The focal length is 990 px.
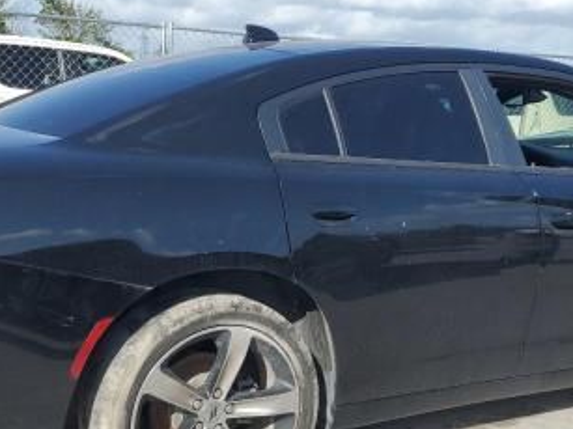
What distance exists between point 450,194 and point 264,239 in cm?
77

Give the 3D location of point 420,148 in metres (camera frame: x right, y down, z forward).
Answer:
(0.48, -0.23, 3.53)

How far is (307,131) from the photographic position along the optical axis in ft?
10.9

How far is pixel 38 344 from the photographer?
280 cm

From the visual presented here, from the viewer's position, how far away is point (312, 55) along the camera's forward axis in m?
3.53

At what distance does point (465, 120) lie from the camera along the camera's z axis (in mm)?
3681

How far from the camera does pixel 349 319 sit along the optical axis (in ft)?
10.7

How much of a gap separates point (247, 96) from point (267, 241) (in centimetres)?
51

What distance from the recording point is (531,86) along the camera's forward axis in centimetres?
395

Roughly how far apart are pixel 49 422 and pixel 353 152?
1.33 m

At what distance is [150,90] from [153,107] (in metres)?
0.19

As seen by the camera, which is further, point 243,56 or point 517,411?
point 517,411

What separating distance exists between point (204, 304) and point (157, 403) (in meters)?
0.39

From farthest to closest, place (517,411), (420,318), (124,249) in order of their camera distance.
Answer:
(517,411), (420,318), (124,249)

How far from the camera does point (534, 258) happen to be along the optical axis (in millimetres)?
3632

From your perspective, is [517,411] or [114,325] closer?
[114,325]

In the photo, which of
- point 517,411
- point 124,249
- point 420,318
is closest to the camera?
point 124,249

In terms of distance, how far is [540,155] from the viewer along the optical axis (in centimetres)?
390

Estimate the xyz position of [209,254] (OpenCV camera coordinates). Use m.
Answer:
(-0.23, 0.12, 2.99)

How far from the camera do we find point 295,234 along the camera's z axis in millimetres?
3141

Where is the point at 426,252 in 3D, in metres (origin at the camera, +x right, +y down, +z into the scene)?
(0.48, 0.13, 3.38)

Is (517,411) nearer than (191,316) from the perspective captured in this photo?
No

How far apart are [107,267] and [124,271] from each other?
5 cm
